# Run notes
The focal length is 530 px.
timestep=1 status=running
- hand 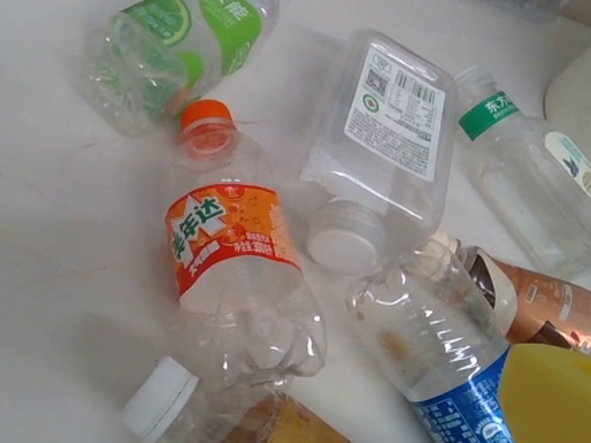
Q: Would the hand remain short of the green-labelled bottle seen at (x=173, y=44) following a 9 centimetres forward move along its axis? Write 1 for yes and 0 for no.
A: 1
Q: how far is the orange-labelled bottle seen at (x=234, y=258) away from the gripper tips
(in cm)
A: 12.9
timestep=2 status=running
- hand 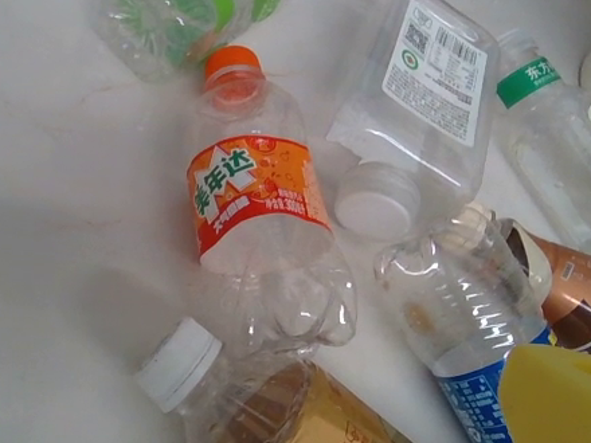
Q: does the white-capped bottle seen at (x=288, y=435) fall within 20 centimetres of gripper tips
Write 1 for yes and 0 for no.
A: 1
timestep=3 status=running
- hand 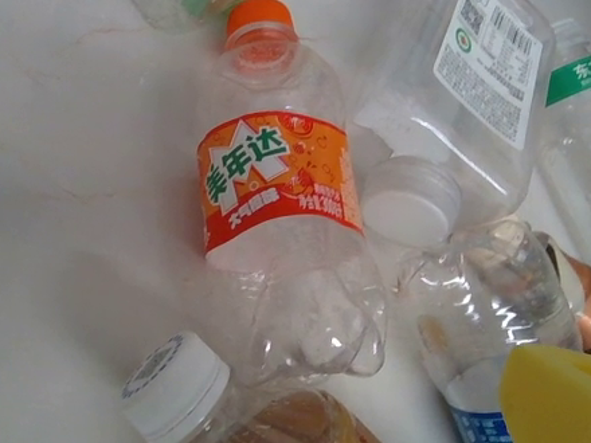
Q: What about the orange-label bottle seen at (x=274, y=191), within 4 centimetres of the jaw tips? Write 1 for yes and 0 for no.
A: 0
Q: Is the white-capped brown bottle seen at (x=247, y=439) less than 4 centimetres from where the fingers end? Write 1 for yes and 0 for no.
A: 0
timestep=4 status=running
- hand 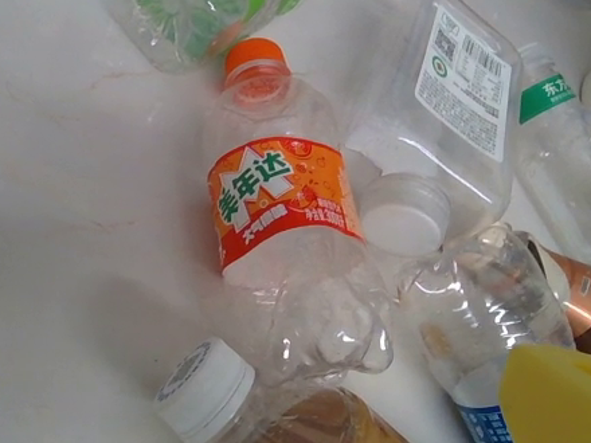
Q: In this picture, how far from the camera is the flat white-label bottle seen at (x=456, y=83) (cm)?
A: 28.0
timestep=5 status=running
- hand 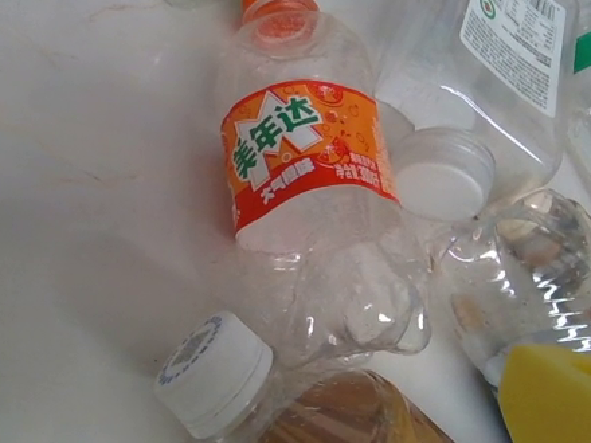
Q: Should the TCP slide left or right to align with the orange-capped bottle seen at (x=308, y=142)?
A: right
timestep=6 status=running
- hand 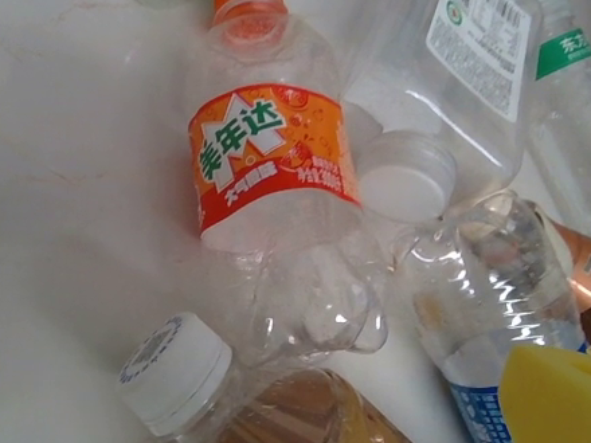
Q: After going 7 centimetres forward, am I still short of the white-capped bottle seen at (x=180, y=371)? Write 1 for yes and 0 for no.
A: 0
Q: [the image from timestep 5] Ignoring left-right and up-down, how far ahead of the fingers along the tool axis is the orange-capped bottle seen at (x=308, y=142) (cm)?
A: 8.2
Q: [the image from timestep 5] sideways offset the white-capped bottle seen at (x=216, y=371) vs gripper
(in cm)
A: left 0.5
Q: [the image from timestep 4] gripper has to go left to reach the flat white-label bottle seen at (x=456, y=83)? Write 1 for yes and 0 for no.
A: 0
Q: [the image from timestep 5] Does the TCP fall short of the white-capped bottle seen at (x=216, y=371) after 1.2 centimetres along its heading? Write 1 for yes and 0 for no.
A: 1
